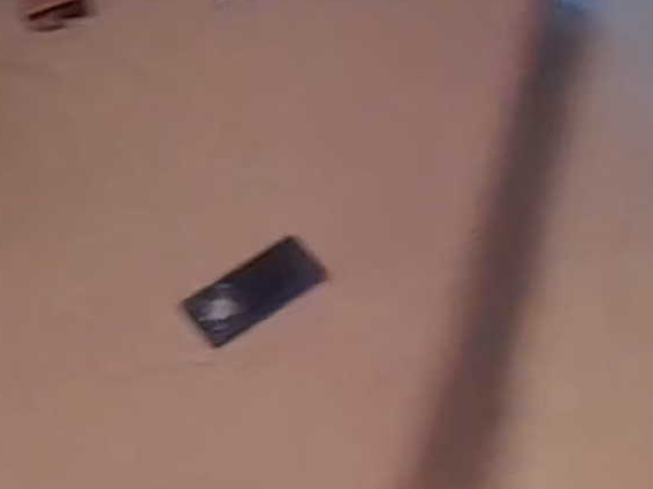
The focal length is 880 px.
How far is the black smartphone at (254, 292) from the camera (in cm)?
103.2
